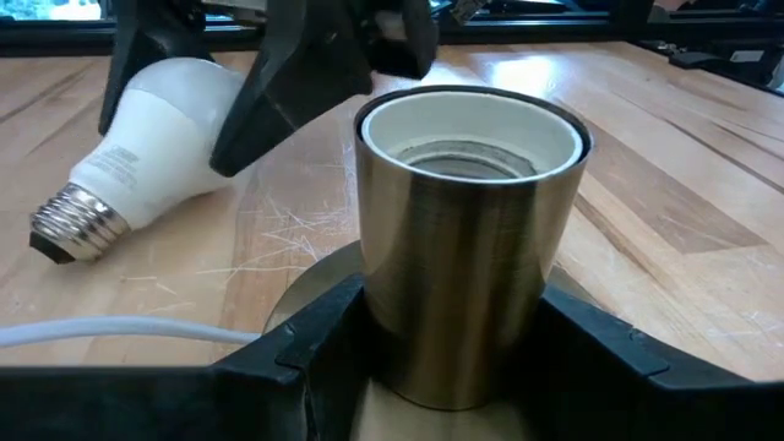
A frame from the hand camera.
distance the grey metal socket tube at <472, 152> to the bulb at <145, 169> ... 13.8 centimetres
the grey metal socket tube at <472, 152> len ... 7.2 centimetres
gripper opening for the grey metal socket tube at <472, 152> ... 3.8 centimetres
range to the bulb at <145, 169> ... 15.9 centimetres
